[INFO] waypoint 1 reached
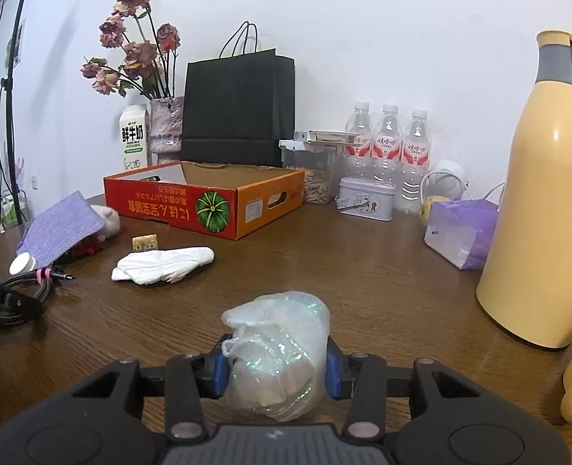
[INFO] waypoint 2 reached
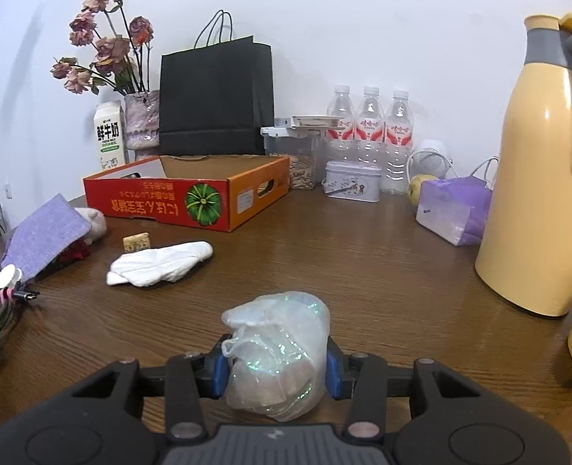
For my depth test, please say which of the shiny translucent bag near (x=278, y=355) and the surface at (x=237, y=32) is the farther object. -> surface at (x=237, y=32)
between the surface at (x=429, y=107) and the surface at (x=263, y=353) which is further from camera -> surface at (x=429, y=107)
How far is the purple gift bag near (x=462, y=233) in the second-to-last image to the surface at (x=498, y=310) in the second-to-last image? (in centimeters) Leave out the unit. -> 13.9
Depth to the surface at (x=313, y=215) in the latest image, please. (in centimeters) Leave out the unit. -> 45.7
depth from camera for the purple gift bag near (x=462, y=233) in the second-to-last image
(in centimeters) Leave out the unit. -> 35.2
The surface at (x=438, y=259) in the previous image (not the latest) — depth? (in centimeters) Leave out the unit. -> 38.1
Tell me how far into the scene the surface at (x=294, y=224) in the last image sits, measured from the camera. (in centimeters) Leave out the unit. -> 42.1
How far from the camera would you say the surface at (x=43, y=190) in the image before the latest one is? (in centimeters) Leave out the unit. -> 127.2
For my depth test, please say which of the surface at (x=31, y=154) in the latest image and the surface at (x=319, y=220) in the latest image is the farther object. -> surface at (x=31, y=154) in the latest image
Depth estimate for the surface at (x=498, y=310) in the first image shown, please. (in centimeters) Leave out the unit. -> 23.6
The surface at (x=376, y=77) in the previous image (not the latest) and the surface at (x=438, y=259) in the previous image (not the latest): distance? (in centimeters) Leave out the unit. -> 42.8
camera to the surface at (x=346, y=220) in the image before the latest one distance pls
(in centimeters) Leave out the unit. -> 51.5
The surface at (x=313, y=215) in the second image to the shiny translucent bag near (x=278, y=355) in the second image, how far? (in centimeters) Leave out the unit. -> 36.2
